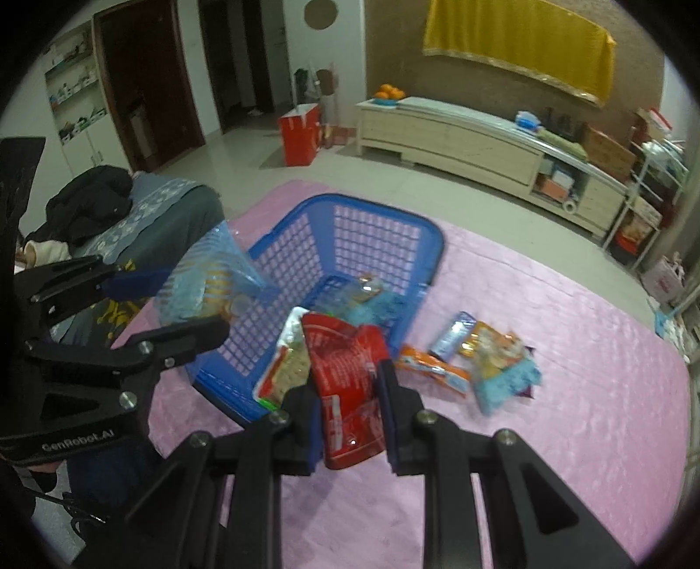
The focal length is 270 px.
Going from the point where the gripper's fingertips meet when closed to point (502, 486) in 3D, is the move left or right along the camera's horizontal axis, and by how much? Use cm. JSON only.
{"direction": "right", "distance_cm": 3.7}

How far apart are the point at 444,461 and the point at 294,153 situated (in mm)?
1746

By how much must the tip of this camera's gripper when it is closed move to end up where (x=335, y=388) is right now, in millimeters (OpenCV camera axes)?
(-7, -1, -31)

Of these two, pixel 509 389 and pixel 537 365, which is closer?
pixel 509 389

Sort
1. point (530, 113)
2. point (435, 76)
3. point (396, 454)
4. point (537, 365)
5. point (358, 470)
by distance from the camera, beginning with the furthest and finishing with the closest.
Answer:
1. point (435, 76)
2. point (530, 113)
3. point (537, 365)
4. point (358, 470)
5. point (396, 454)

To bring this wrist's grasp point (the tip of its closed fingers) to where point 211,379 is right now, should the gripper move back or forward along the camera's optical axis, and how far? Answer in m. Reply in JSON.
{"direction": "forward", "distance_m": 0.052}

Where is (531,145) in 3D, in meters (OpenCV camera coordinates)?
(0.921, -0.772, 0.990)

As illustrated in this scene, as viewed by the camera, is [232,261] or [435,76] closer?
[232,261]

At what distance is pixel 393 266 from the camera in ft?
1.092

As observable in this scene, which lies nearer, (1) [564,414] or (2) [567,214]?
(1) [564,414]

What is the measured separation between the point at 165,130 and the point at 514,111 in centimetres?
338.0

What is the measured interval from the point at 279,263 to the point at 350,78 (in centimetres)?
189.2

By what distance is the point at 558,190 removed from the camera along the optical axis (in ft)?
3.525

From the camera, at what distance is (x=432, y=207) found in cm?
122.5

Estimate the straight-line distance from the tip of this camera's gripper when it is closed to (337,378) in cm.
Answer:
2.9

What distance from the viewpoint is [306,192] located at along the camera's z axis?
55.7cm

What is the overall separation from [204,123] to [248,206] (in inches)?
69.04

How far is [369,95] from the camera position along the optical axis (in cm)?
153.0

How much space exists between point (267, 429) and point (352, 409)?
0.038 metres

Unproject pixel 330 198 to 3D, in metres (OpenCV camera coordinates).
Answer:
(-0.026, -0.119, 0.312)

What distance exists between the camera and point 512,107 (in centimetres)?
110.5

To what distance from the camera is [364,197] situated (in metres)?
1.294

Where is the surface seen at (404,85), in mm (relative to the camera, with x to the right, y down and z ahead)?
(349, -1411, 1363)

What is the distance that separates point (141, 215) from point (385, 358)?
83.0 centimetres

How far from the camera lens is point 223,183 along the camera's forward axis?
1.521 m

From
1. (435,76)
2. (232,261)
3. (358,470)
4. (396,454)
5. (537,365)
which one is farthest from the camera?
(435,76)

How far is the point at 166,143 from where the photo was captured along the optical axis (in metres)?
2.249
